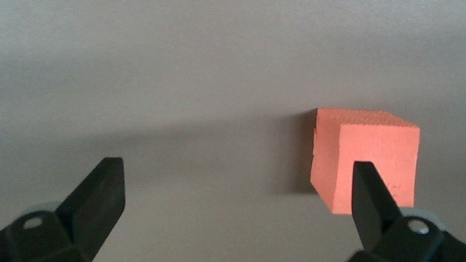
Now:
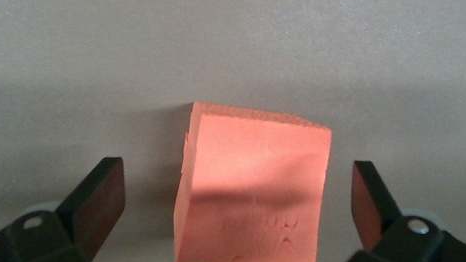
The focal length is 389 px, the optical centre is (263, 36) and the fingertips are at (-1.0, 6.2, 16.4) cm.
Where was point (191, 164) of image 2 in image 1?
[332, 154]
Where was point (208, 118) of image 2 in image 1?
[344, 126]
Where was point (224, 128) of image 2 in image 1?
[354, 132]
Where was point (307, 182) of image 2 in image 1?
[406, 161]
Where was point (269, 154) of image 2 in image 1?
[382, 145]
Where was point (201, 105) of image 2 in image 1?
[325, 110]
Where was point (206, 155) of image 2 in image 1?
[344, 149]
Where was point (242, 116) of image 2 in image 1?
[361, 121]
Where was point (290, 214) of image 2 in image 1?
[396, 180]
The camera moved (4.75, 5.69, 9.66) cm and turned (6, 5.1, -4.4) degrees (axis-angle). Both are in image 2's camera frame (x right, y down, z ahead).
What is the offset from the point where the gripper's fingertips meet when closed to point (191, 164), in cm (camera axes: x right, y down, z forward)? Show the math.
In image 1: (332, 154)
Lens distortion: small
Without the rotation = (332, 154) rotated by (-6, -5.1, 4.4) degrees = (288, 202)
Disparity in x = 288 - 191 = 97 px
Pixels from centre = 288 - 263 = 25 px
Depth = (focal length * move right - pixels from centre * move ahead) / disparity = (389 * 4.75 - 25 * 9.66) / 97 = (1847.75 - 241.5) / 97 = 1606.25 / 97 = 16.6 cm
Right of the camera = (x - centre x) * depth / focal length = (191 - 263) * 16.6 / 389 = -3.1 cm
Down from the camera = (y - centre y) * depth / focal length = (164 - 36) * 16.6 / 389 = 5.5 cm
Offset = (right, down, depth) - fingertips = (-3.1, 5.5, 16.6) - (-1.0, 6.2, 16.4) = (-2.1, -0.7, 0.2) cm
Between the fingers? maybe
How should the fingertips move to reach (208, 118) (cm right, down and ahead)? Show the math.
In image 1: (344, 126)
Lens distortion: small
Without the rotation = (344, 126) rotated by (-6, -5.1, 4.4) degrees = (302, 173)
Disparity in x = 302 - 208 = 94 px
Pixels from centre = 302 - 263 = 39 px
Depth = (focal length * move right - pixels from centre * move ahead) / disparity = (389 * 4.75 - 39 * 9.66) / 94 = (1847.75 - 376.74) / 94 = 1471.01 / 94 = 15.6 cm
Right of the camera = (x - centre x) * depth / focal length = (208 - 263) * 15.6 / 389 = -2.2 cm
Down from the camera = (y - centre y) * depth / focal length = (118 - 36) * 15.6 / 389 = 3.3 cm
Offset = (right, down, depth) - fingertips = (-2.2, 3.3, 15.6) - (-1.0, 6.2, 16.4) = (-1.2, -2.9, -0.8) cm
Between the fingers? no
